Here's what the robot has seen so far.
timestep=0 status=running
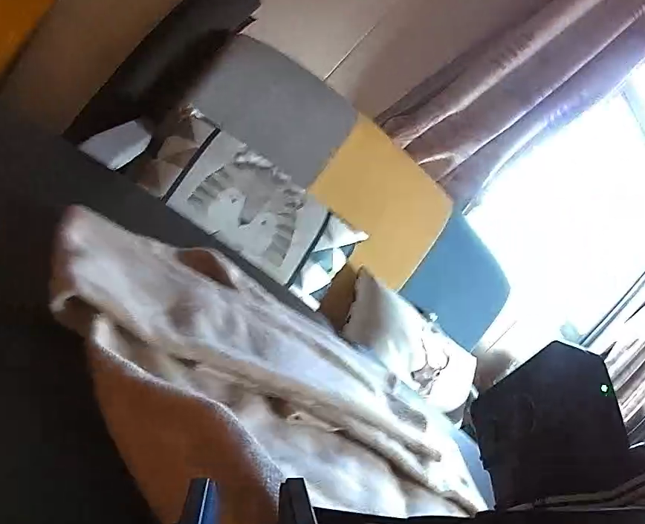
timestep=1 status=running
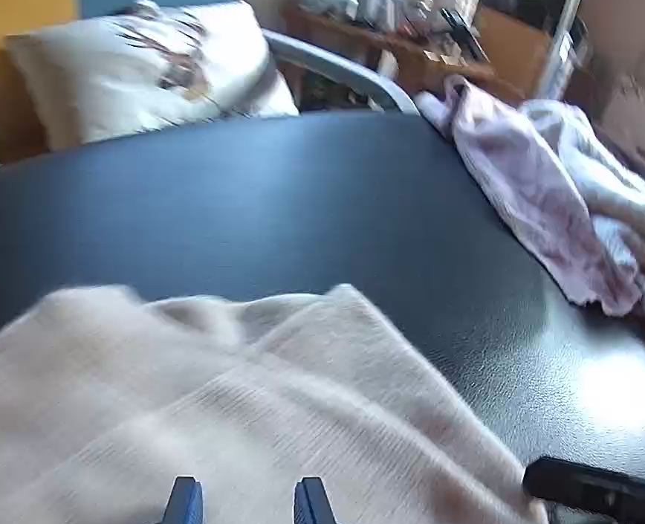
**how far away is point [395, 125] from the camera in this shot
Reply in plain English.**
The range from the camera to point [395, 125] is 0.586 meters.

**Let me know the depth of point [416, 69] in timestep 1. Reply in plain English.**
Seen from the camera, point [416, 69] in timestep 1 lies at a depth of 1.133 meters.

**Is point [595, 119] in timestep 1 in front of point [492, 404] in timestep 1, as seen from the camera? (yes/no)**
No

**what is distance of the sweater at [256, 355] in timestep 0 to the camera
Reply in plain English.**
The sweater at [256, 355] in timestep 0 lies at roughly 0.306 meters from the camera.

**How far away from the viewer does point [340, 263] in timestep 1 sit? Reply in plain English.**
The distance from the camera to point [340, 263] in timestep 1 is 0.315 meters.

